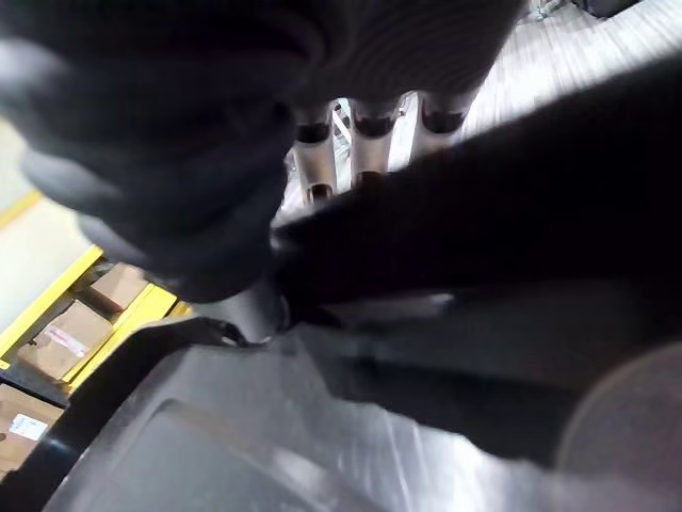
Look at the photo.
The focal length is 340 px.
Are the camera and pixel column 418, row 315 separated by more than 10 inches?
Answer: no
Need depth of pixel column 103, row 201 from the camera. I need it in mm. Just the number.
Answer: 73
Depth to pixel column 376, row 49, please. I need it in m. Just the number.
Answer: 0.081
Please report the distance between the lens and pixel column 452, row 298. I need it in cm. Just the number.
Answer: 13.6
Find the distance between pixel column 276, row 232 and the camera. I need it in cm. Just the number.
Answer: 13.6
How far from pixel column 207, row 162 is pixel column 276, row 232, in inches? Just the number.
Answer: 2.6
